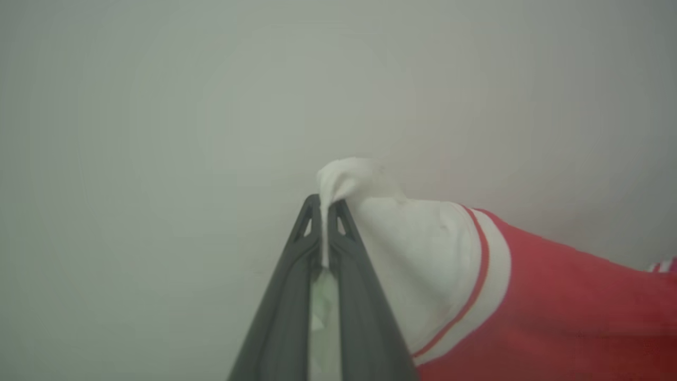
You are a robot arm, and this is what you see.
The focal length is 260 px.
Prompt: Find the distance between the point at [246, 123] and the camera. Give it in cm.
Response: 23.3 cm

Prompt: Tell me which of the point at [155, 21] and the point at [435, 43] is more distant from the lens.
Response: The point at [435, 43]

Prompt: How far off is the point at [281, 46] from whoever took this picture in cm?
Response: 22.2 cm

